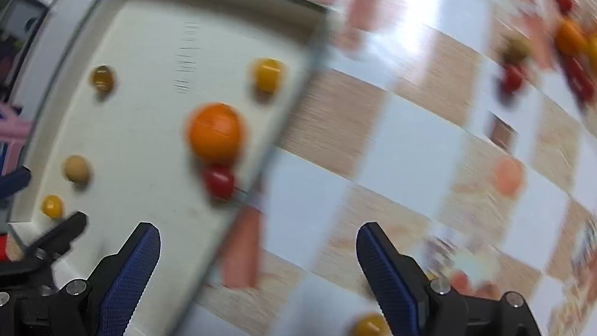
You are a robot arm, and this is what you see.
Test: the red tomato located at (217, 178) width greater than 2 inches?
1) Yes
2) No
2
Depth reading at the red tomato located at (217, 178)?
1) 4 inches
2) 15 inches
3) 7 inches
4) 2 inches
3
